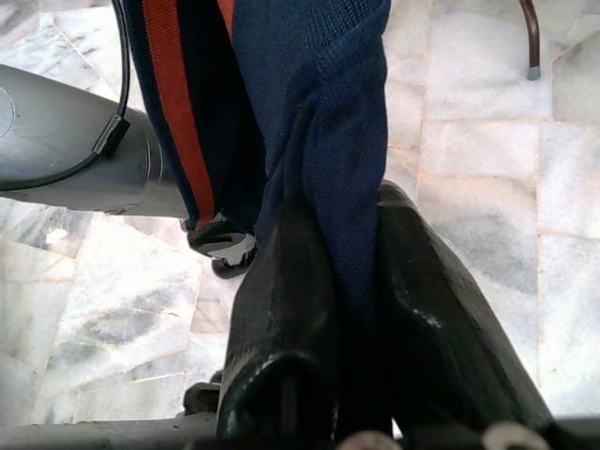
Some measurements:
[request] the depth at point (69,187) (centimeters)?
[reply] 23.7 centimeters
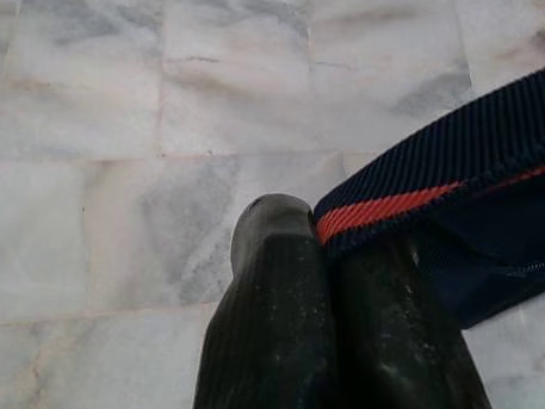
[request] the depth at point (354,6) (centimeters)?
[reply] 97.3 centimeters
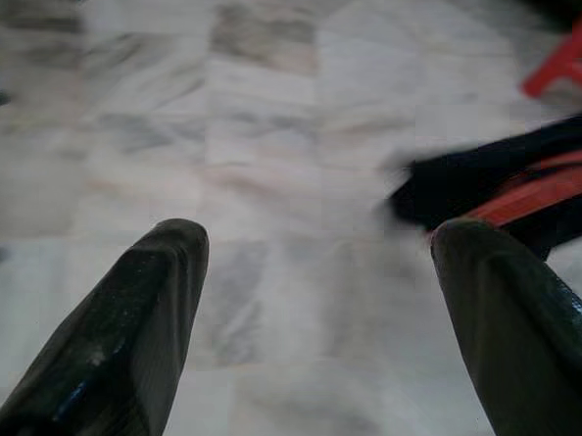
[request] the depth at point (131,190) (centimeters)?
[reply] 87.0 centimeters
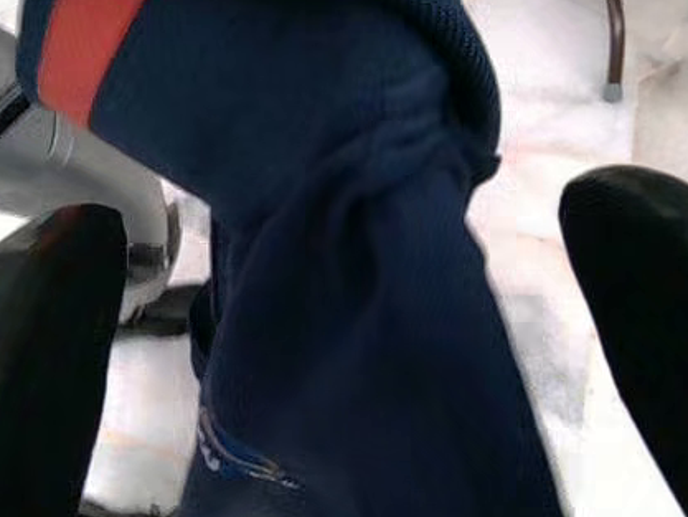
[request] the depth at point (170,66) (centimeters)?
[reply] 11.1 centimeters
